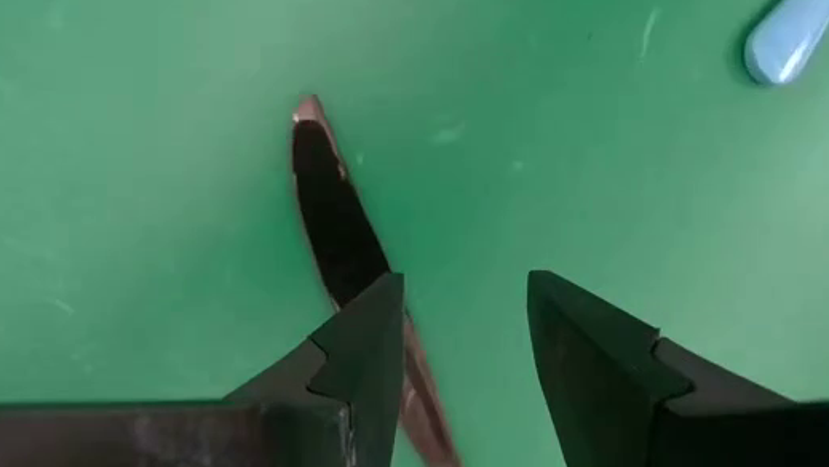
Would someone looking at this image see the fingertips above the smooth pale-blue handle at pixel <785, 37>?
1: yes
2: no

2

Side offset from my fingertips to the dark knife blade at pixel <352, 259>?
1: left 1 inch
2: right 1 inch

1

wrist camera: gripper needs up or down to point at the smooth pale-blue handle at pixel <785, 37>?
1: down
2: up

2

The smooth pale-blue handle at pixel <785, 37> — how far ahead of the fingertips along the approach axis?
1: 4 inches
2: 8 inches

1

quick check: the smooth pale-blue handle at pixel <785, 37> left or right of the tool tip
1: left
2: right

2

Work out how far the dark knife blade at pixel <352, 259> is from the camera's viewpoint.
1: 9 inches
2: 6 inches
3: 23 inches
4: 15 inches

2

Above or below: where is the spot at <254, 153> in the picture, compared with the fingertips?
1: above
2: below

1

